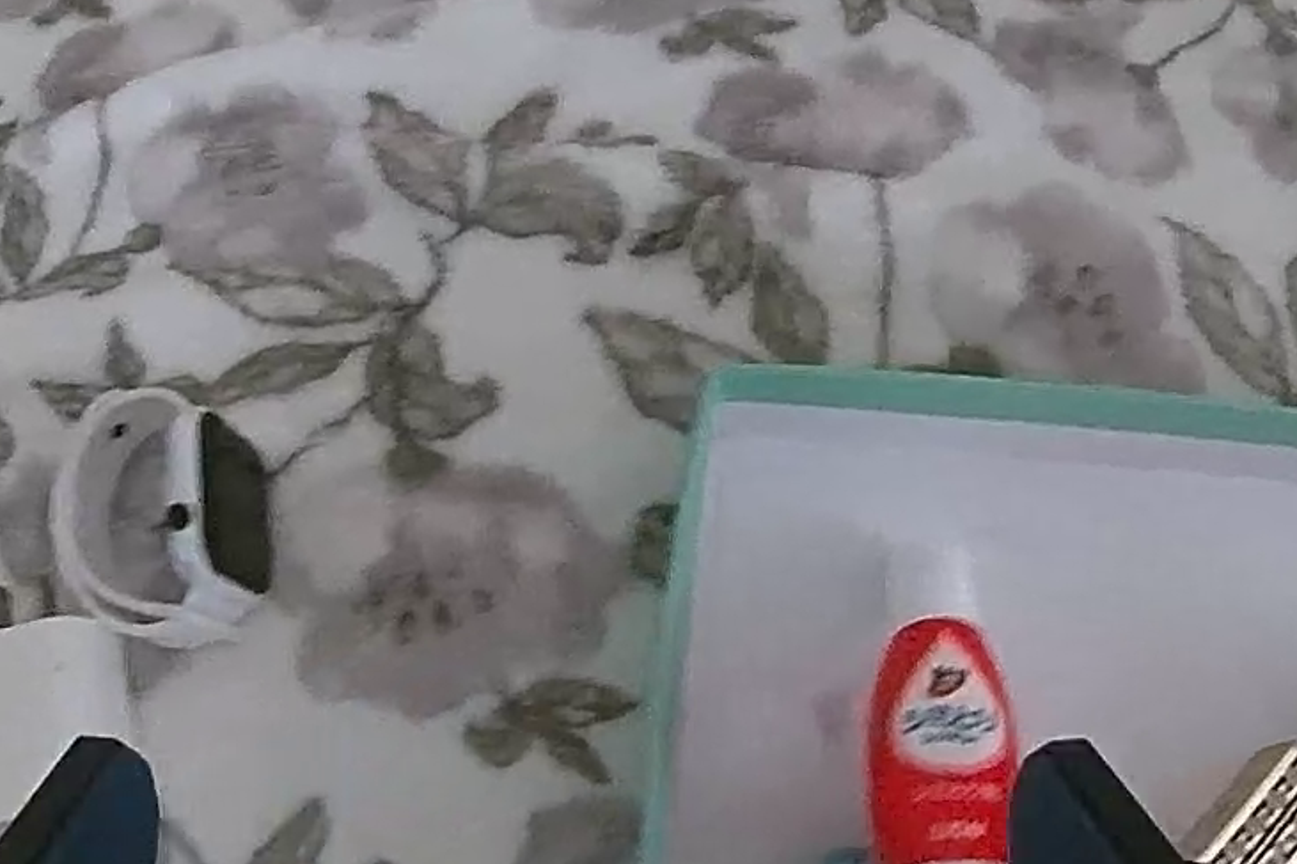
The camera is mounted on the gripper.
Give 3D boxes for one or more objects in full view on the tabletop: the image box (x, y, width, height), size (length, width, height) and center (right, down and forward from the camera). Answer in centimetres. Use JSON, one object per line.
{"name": "white smartwatch", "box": [50, 389, 221, 259], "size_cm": [6.1, 5.4, 3.2], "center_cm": [-11.0, 1.7, 22.3]}

